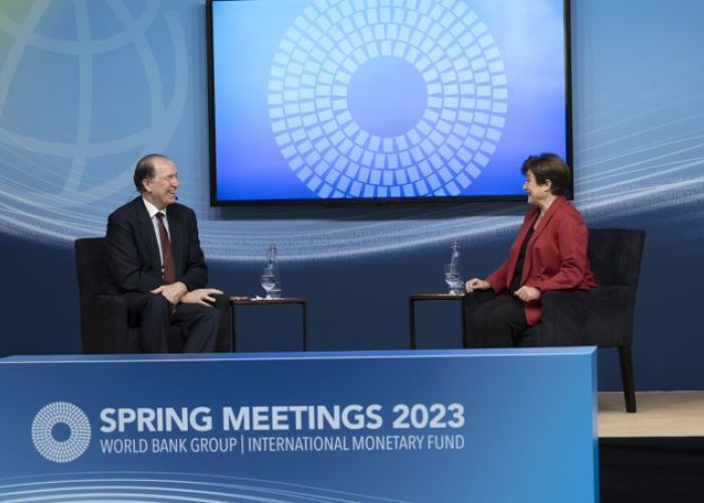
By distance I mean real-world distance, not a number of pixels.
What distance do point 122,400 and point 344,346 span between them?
8.83 metres

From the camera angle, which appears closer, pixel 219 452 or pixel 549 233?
pixel 219 452

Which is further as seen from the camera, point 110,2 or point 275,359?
point 110,2

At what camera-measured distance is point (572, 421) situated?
4258mm

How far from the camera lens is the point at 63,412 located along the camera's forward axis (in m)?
4.34

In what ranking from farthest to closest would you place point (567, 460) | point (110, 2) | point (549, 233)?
point (110, 2), point (549, 233), point (567, 460)

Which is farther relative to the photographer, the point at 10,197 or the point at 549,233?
the point at 10,197

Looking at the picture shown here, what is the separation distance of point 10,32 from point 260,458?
29.9ft

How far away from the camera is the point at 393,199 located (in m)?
12.8

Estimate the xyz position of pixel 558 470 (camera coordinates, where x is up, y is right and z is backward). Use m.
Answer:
(-0.39, 0.37, -4.26)

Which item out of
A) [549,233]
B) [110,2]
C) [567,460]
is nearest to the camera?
[567,460]

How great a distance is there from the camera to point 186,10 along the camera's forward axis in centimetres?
1304

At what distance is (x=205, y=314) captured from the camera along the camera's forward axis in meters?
11.1

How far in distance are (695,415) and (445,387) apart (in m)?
7.09

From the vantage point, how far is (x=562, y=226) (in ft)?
36.1

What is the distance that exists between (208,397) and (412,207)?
8.64 meters

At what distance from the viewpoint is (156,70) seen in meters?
13.1

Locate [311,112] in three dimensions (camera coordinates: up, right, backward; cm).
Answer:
(75, -22, -1291)

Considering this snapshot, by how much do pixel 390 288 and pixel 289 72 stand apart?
1305 millimetres

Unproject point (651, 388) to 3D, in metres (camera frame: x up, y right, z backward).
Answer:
(-0.74, 1.61, -12.90)

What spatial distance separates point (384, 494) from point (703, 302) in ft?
28.3

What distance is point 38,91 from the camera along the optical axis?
13180 mm

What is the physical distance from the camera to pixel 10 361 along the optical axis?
14.3ft
